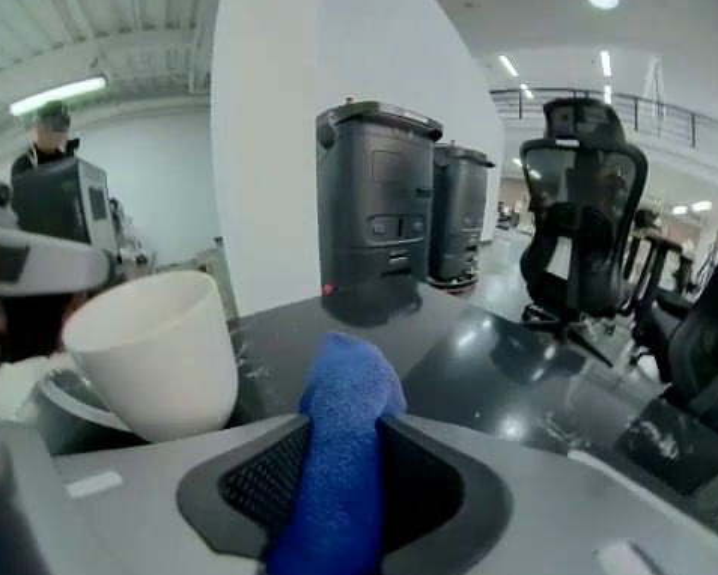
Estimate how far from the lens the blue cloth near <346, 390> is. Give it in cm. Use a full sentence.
The distance between the lens and the blue cloth near <346, 390> is 9.9 cm.
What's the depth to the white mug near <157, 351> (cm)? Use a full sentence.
The white mug near <157, 351> has a depth from the camera of 6.7 cm.
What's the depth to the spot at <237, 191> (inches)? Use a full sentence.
Relative to the camera, the spot at <237, 191> sits at a depth of 19.1 in.
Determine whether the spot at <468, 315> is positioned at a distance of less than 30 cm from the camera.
yep
